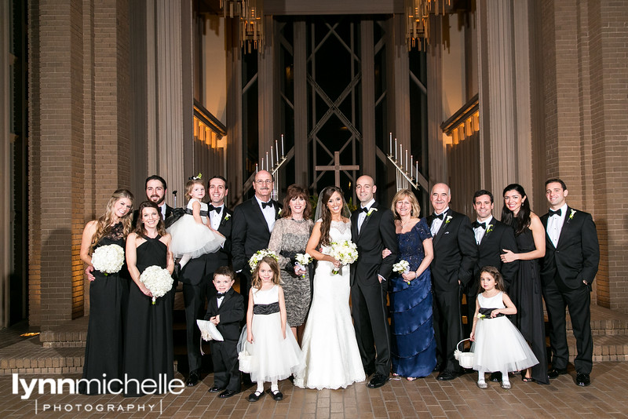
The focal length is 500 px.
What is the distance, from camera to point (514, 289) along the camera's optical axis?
5.54 m

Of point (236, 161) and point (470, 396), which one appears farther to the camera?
point (236, 161)

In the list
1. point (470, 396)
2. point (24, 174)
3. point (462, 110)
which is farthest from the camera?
point (462, 110)

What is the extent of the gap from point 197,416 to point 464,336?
362cm

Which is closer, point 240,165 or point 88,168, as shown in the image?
point 88,168

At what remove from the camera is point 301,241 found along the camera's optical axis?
5566 millimetres

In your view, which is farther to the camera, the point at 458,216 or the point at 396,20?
the point at 396,20

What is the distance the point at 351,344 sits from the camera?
5.39 m

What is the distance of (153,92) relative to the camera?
9.30 meters

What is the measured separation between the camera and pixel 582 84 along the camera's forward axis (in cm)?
834

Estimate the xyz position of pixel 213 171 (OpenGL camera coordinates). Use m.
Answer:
(-2.81, 1.06, -13.80)

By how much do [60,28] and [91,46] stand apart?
1.73 ft

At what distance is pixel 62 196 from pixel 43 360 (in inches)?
108

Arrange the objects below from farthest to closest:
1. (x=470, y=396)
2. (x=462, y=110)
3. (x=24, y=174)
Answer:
(x=462, y=110) → (x=24, y=174) → (x=470, y=396)

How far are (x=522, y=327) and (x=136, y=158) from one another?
6858 mm

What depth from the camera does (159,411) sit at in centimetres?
475

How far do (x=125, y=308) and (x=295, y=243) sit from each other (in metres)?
1.96

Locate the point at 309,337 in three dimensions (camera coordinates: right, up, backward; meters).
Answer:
(-0.05, -1.38, -5.36)

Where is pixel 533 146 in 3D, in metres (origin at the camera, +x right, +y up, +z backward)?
(4.00, 1.15, -9.04)

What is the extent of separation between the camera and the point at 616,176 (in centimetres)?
804

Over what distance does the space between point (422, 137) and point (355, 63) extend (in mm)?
3190

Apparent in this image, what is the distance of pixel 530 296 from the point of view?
17.9ft

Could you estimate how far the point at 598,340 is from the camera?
21.4ft
